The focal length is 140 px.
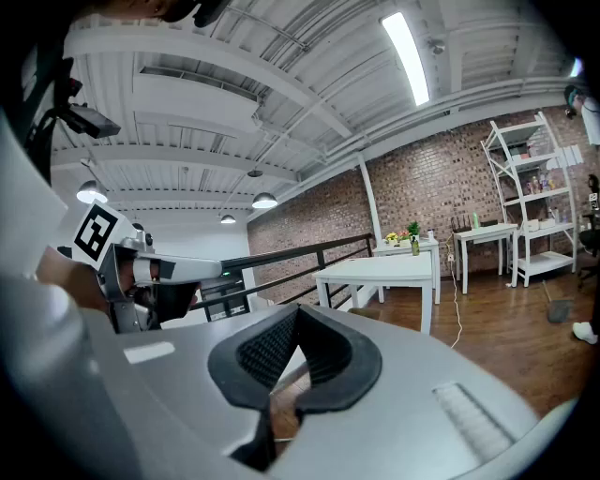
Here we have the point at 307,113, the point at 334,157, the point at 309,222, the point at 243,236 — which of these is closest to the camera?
the point at 307,113

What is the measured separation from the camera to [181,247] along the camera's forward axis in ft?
14.639

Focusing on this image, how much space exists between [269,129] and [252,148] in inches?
31.23

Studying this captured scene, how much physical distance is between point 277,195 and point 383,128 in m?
3.466

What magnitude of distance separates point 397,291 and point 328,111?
2.842m

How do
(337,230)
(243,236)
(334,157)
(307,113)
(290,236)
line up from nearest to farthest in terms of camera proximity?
1. (307,113)
2. (334,157)
3. (337,230)
4. (290,236)
5. (243,236)

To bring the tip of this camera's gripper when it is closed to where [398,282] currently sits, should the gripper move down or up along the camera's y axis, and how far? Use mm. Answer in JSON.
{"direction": "down", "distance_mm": 164}

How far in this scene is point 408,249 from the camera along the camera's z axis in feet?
4.736

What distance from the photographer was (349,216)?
285.1cm

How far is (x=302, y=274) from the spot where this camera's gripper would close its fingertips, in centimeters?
113.5

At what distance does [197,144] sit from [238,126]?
1095 mm

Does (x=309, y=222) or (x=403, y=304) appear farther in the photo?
(x=309, y=222)

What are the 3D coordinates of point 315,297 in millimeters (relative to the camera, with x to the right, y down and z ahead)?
(406, 1539, 3732)

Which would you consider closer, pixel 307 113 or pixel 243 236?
pixel 307 113

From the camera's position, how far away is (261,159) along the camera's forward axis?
2272mm

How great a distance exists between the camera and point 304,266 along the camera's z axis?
3.947 metres

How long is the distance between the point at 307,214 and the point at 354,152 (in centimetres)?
182.7

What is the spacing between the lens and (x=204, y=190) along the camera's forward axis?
359.2 centimetres

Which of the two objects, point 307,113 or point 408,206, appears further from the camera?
point 408,206

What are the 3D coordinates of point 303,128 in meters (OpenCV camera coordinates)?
(0.046, -1.957, 2.096)

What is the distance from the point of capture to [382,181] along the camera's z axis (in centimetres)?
227.6

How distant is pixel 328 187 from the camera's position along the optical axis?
3123mm

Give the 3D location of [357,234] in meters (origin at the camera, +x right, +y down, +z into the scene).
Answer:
(1.154, -0.134, 2.763)

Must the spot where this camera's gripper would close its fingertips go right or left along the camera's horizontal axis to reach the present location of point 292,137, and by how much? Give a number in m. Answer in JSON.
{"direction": "left", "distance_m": 0.135}

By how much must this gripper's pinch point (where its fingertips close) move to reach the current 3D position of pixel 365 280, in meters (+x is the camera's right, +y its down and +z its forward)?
(0.393, 0.183, 0.688)

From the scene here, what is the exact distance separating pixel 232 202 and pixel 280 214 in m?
1.638

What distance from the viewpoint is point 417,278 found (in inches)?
22.05
